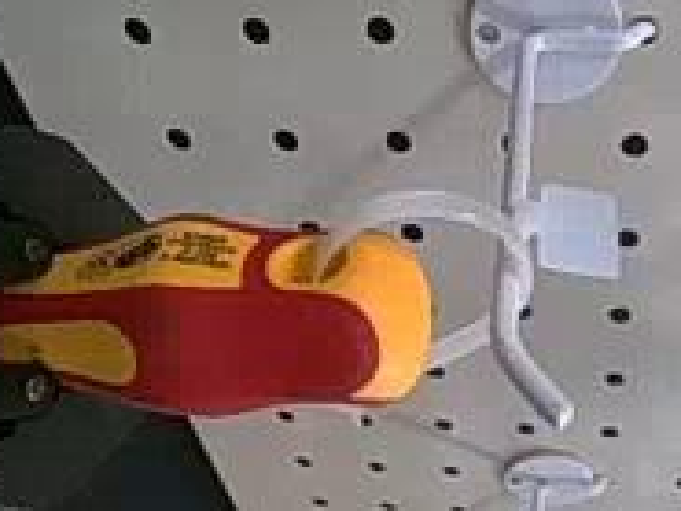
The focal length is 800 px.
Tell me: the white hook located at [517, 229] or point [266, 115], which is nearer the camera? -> white hook located at [517, 229]
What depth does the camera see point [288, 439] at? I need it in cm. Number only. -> 30
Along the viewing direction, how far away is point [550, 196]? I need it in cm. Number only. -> 13
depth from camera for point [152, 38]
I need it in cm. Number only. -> 20
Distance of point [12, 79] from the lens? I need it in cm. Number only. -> 22
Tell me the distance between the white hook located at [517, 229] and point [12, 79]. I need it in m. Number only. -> 0.15
